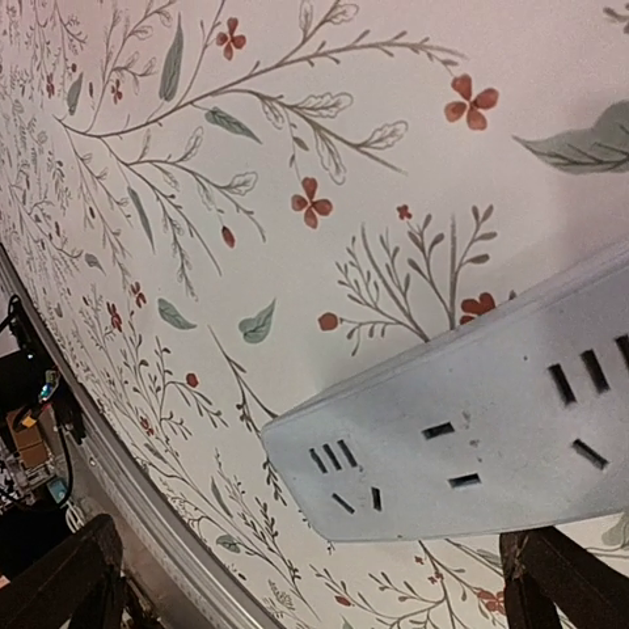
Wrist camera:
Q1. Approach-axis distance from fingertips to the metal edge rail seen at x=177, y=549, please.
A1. 6.5 in

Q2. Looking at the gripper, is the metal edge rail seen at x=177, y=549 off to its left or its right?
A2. Left

